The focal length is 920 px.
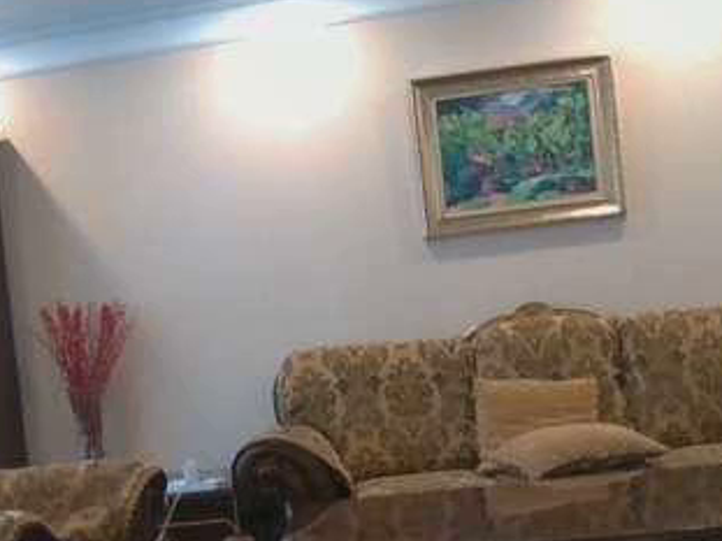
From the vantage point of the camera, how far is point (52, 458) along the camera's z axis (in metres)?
3.76

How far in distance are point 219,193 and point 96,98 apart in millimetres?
689

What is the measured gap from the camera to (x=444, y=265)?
388.1 cm

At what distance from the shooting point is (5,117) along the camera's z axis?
3965 millimetres

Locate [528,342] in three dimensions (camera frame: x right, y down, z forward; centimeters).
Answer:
(63.2, 28.4, 358.0)

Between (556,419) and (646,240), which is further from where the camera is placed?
(646,240)

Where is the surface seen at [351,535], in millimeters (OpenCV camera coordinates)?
(-15, 552, 1870)

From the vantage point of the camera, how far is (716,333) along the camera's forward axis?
3535mm

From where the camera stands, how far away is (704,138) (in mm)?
3941

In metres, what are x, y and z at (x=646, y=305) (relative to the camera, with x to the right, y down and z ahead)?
(1.138, 0.155, 3.854)

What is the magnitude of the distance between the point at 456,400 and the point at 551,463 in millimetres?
693

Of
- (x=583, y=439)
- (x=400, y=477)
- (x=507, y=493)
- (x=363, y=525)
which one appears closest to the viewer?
(x=363, y=525)

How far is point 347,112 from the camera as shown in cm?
396.4

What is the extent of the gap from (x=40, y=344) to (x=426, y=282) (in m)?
1.67

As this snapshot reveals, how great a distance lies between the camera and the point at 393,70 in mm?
3984

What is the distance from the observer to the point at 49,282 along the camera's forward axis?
12.684 ft

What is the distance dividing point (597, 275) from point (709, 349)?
551mm

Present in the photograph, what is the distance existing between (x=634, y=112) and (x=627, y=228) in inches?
18.47

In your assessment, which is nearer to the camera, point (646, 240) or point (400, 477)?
point (400, 477)

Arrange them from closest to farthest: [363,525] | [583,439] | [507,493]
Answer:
1. [363,525]
2. [507,493]
3. [583,439]

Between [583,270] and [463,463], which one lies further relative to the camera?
[583,270]

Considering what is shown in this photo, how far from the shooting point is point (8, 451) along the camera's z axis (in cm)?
354.2

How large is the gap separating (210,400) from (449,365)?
1.01 meters
